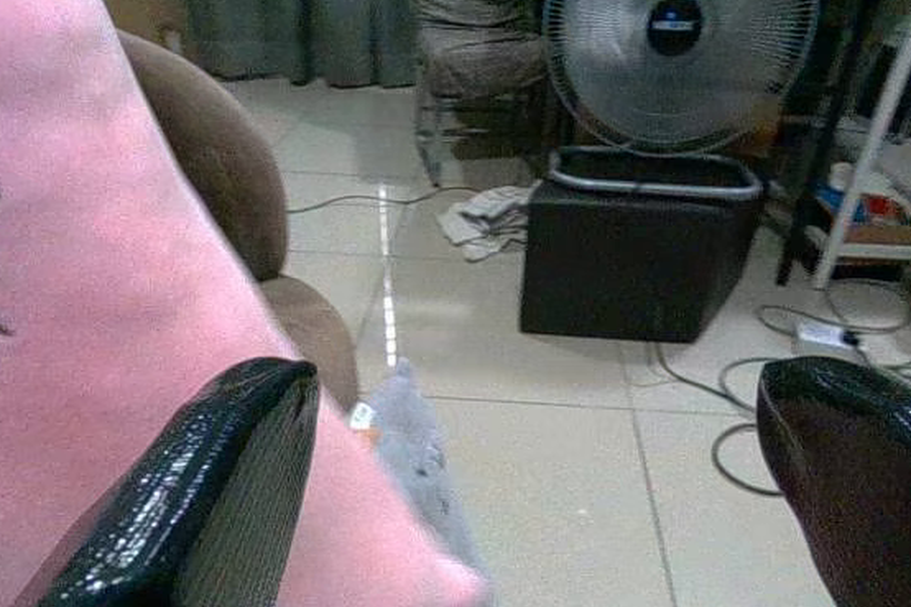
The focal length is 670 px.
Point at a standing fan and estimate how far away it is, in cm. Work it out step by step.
Position in the image: (678, 35)
Opposite edges: (548, 45), (808, 45)
Size in pixels = 808 - 548 = 260 px
Actual size ≈ 43.2 cm
Distance = focal length · actual size / size in pixels = 670 · 43.2 / 260 = 111.3 cm
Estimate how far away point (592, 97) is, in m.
1.212
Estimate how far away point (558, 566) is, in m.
0.929
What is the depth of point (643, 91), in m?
1.182
